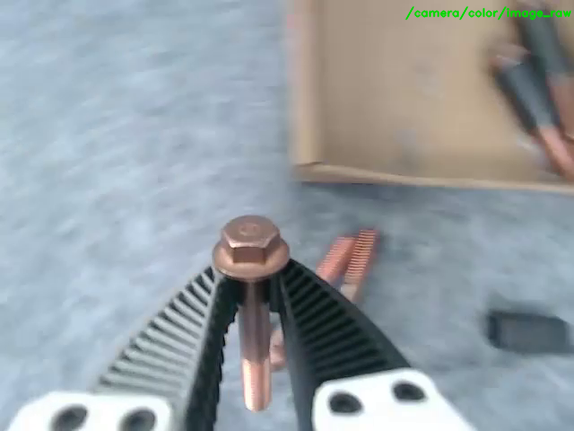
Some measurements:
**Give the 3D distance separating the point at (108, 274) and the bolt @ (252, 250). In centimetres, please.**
12.2

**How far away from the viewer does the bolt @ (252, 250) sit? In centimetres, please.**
10.8

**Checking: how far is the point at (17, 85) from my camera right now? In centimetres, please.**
21.3

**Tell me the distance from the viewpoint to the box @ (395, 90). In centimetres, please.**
20.8

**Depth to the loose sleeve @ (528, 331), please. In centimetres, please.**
18.9

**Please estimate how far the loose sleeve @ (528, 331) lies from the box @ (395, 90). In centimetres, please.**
13.3

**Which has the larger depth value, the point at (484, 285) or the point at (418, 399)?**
point at (484, 285)

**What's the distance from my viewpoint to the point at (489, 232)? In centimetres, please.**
19.6

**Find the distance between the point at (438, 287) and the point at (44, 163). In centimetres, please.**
20.6

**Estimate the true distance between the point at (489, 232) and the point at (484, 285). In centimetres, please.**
2.6

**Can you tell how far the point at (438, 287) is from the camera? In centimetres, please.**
19.4

